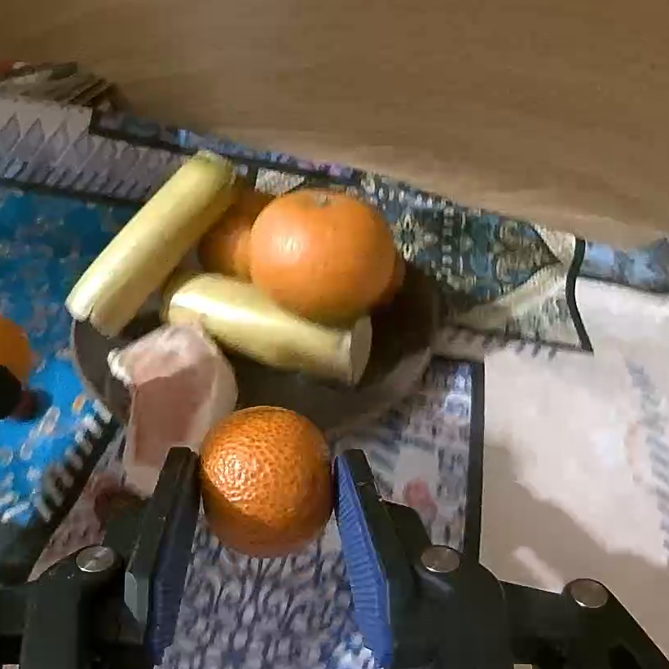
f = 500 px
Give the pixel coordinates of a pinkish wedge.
(x=179, y=390)
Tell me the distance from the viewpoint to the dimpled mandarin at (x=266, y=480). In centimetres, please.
10.8 cm
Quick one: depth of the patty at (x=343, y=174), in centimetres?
No patty visible
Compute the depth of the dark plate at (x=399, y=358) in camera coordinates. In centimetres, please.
23.9 cm
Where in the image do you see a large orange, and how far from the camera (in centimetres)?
(x=322, y=256), 19.3 cm
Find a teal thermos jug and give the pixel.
Not in the image
